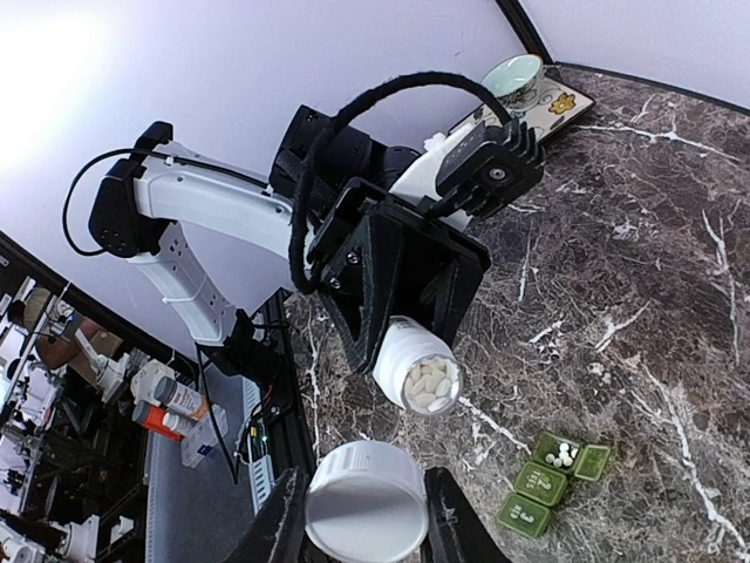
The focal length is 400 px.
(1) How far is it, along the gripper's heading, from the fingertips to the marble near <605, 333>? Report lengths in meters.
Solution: About 0.215m
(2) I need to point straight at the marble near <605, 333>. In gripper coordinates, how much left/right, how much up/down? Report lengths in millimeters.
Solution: 226mm right / 98mm down
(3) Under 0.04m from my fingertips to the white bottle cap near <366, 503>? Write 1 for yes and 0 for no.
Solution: 1
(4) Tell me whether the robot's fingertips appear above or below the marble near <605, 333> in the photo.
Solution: Below
